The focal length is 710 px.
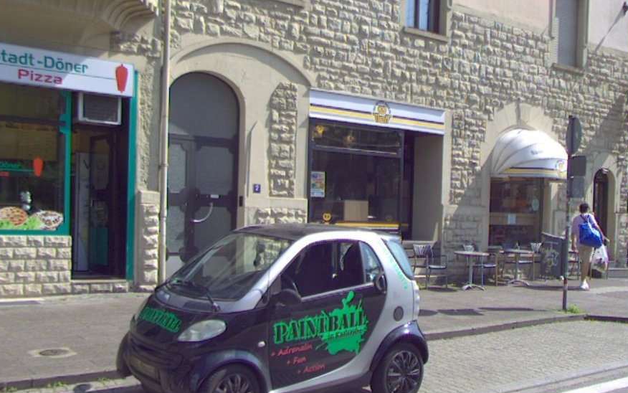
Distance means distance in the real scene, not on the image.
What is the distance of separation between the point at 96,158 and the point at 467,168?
7.97m

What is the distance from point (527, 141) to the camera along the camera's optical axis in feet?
52.8

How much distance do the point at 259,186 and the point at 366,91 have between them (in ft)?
10.2

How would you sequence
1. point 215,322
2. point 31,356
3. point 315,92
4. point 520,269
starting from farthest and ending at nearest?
point 520,269 > point 315,92 > point 31,356 > point 215,322

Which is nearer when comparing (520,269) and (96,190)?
(96,190)

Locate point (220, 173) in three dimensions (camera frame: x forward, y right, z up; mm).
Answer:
(12706, -1668, 378)

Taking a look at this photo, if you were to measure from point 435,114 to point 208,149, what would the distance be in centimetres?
529

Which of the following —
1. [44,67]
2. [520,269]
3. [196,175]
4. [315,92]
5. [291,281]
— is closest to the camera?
[291,281]

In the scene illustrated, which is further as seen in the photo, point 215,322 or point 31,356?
point 31,356

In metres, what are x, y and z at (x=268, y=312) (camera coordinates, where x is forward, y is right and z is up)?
(5.42, -0.35, -0.85)

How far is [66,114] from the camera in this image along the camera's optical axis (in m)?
10.6

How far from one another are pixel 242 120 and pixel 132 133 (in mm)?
2167

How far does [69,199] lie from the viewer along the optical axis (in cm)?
1062

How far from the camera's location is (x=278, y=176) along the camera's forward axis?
42.5 feet

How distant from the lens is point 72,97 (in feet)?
36.3

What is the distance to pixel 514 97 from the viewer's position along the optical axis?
16789 mm

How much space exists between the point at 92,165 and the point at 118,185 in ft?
3.04

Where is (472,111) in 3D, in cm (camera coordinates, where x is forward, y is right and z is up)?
(1594, 351, 180)

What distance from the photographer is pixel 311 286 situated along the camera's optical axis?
6.96 meters

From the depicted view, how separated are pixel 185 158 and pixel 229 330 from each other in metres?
7.21

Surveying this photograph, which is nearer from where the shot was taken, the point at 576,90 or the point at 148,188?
the point at 148,188

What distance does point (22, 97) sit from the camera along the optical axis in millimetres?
14841

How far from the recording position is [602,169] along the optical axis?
19.2 meters
